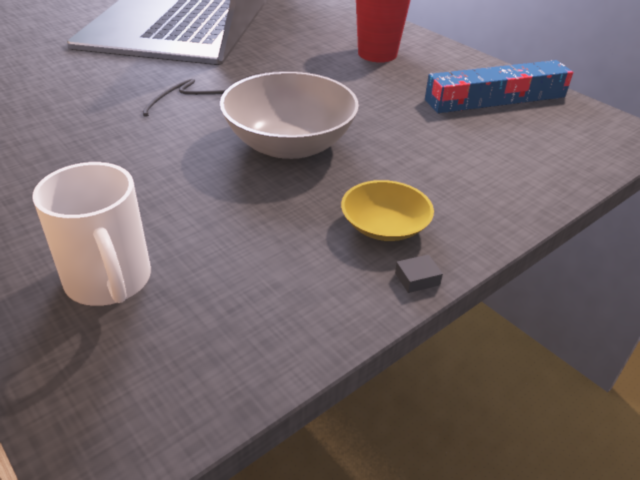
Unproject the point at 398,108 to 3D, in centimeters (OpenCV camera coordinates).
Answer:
(10.1, -17.0, 77.1)

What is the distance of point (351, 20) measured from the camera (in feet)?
3.293

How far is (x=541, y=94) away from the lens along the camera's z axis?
794 mm

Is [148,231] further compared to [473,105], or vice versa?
[473,105]

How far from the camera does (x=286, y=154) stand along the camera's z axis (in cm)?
63.6

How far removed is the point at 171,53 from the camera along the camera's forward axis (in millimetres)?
852

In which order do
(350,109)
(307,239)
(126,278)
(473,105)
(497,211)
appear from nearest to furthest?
(126,278) < (307,239) < (497,211) < (350,109) < (473,105)

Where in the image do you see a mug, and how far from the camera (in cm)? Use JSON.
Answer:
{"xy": [94, 230], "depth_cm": 44.4}

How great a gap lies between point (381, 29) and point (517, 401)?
0.873 m

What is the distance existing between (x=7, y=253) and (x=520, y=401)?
1.110 m

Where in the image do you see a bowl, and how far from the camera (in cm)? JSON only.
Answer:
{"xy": [387, 210], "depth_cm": 59.7}

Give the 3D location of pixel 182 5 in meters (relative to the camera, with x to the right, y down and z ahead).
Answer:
(-0.229, -0.390, 0.995)

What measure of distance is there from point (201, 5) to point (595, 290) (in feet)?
3.136

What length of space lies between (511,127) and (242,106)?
33.2 cm

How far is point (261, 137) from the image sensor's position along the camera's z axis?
2.014 ft

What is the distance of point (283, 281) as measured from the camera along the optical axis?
0.521 metres

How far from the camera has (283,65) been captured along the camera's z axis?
859 mm

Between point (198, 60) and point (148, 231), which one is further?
point (198, 60)

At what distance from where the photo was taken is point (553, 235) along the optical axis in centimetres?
58.4
